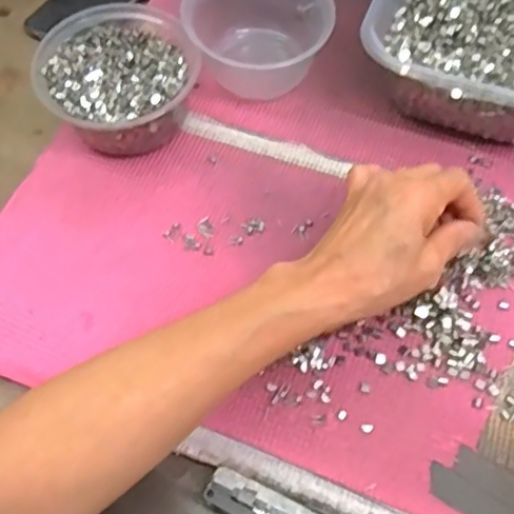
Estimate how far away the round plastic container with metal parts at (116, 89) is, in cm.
48.3
